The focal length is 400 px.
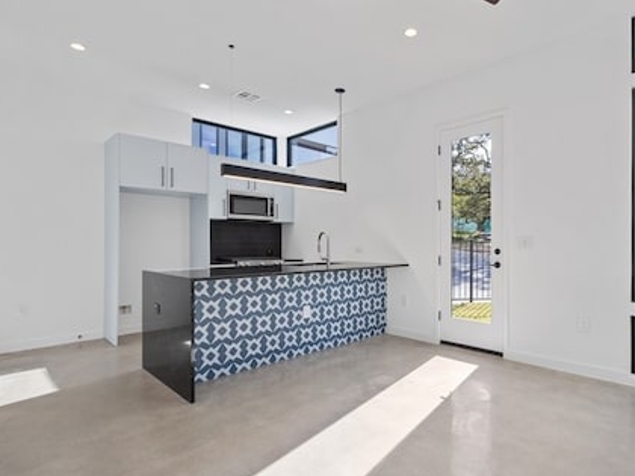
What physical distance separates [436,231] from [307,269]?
1570 millimetres

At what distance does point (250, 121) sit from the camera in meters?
6.25

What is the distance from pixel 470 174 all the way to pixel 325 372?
8.32 ft

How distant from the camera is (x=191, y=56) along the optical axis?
4.22 metres

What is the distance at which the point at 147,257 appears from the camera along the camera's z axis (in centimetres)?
558

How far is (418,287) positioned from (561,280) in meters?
1.68

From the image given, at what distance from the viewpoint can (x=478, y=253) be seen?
4.01 metres

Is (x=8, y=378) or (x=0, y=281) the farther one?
(x=0, y=281)

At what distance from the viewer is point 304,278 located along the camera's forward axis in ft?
13.5

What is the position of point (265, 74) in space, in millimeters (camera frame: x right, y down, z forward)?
(-519, -1784, 4550)

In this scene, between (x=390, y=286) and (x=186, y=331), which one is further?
(x=390, y=286)

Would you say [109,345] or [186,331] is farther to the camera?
[109,345]

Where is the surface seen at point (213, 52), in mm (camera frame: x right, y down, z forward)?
(-944, -1785, 4088)

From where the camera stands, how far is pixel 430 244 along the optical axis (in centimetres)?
448

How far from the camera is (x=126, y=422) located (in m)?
2.75

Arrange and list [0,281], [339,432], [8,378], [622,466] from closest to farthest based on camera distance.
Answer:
[622,466]
[339,432]
[8,378]
[0,281]

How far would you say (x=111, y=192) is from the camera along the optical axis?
16.7 feet

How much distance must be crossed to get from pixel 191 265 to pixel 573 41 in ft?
17.1

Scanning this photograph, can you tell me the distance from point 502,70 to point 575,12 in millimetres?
890

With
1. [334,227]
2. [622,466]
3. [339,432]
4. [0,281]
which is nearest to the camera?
[622,466]

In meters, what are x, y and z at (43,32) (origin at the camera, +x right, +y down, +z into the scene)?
(-2.31, -1.77, 3.94)

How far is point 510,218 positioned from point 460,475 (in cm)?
259

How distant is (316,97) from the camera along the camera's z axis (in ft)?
16.9
